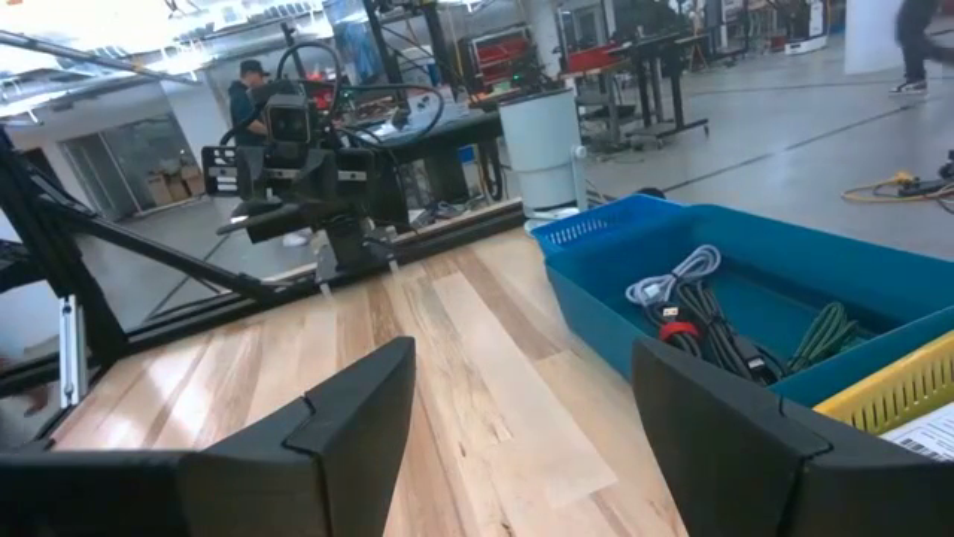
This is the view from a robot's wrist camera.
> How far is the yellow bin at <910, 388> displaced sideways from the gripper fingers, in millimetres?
right by 210 millimetres
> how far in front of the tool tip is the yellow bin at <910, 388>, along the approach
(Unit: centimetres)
11 centimetres
